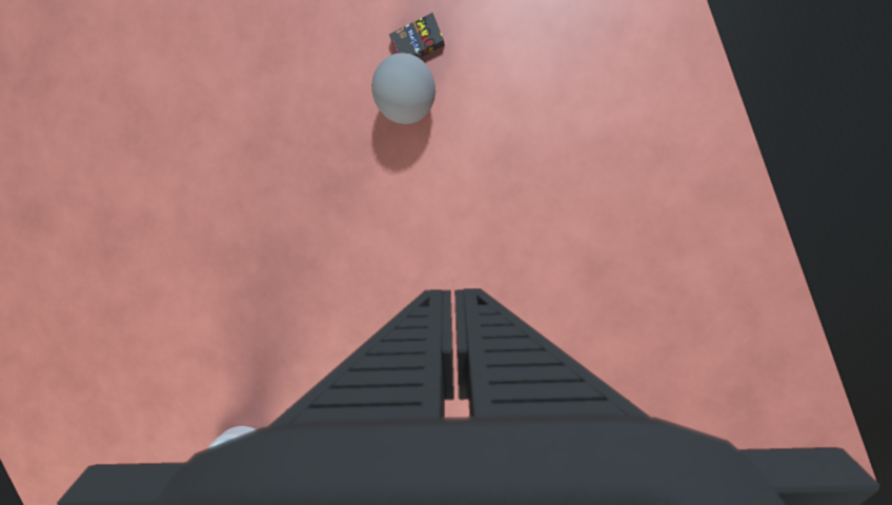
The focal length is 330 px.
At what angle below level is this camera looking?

82°

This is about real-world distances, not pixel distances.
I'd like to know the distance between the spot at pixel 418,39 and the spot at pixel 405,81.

3.4 in

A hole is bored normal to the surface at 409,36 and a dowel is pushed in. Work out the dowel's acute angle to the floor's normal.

0°

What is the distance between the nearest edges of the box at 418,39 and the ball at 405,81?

0.5 in

